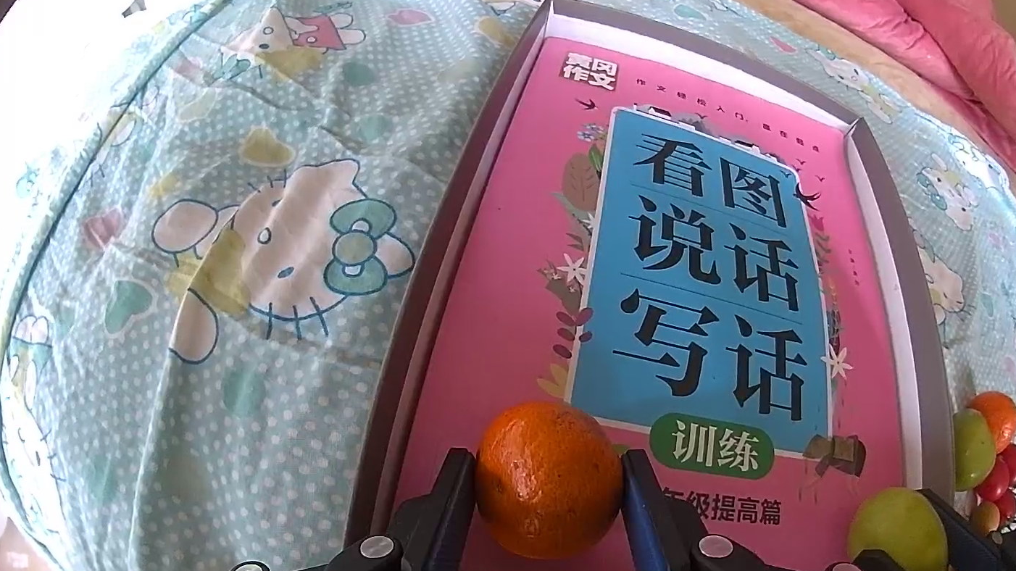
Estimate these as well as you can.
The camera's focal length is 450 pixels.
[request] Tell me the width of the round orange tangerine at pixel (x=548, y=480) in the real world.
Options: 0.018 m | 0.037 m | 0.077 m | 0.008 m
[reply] 0.037 m
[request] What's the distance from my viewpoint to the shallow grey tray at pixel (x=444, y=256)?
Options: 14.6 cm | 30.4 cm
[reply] 14.6 cm
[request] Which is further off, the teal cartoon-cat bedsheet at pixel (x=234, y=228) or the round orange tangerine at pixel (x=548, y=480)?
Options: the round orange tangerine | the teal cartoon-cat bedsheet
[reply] the teal cartoon-cat bedsheet
